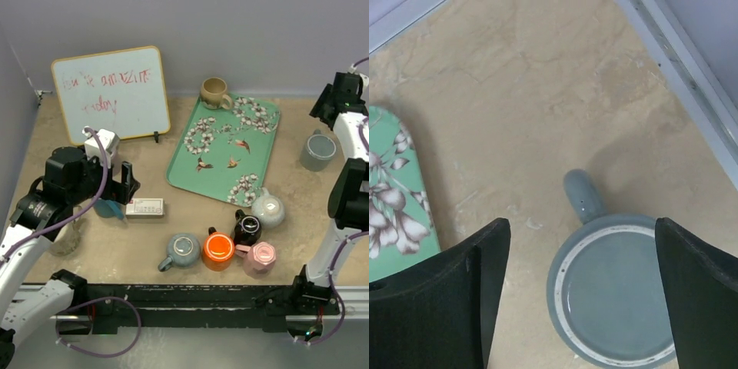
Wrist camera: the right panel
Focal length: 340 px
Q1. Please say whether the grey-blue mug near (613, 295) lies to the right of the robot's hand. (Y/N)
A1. Y

